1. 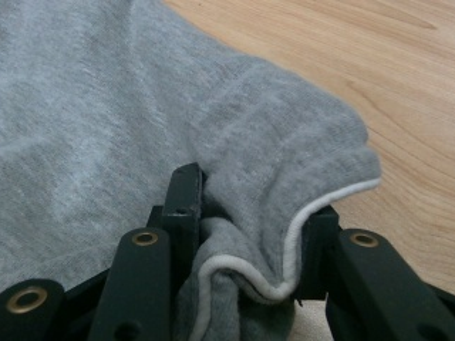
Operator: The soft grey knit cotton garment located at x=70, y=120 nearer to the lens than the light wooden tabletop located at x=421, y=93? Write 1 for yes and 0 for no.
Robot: 1
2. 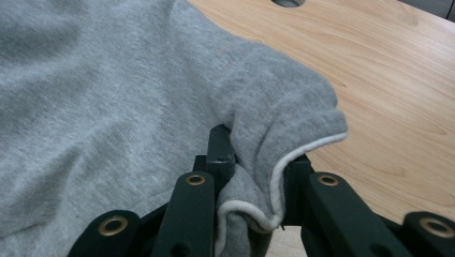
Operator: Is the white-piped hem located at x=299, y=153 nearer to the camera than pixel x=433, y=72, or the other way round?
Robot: white-piped hem located at x=299, y=153
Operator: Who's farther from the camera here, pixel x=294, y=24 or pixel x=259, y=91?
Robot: pixel x=294, y=24
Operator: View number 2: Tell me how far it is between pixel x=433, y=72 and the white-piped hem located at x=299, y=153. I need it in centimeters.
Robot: 27.4
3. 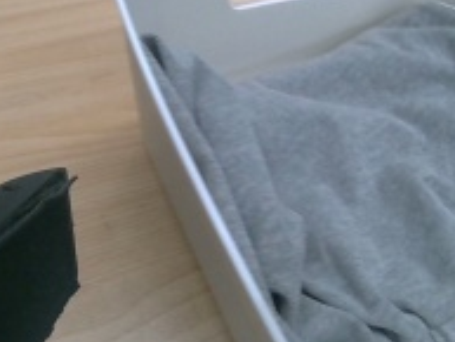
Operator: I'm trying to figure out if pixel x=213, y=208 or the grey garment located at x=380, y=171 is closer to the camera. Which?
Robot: pixel x=213, y=208
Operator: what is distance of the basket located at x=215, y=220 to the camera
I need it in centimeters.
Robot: 14.1
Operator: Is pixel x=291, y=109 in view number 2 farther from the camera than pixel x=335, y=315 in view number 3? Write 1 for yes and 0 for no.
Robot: 0
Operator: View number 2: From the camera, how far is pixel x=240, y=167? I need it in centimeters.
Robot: 8.7
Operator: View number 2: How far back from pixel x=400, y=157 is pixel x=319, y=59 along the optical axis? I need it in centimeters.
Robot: 4.7
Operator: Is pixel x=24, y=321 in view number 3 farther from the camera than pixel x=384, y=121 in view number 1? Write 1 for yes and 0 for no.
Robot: 0
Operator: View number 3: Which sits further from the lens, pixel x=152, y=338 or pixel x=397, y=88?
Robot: pixel x=397, y=88
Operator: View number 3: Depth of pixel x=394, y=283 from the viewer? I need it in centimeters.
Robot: 18.9
